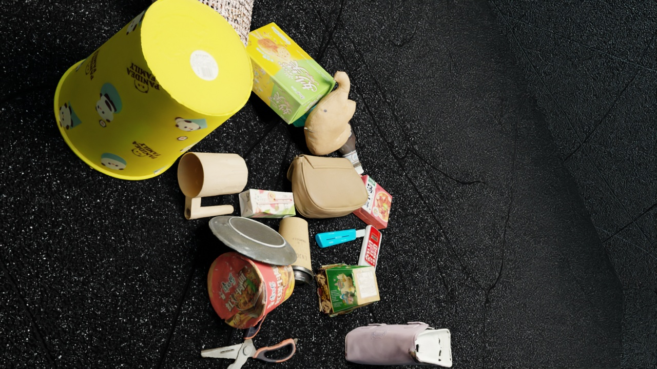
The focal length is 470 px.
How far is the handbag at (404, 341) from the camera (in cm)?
106.3
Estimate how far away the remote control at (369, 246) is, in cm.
122.0
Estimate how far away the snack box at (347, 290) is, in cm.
106.7
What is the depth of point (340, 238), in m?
1.151
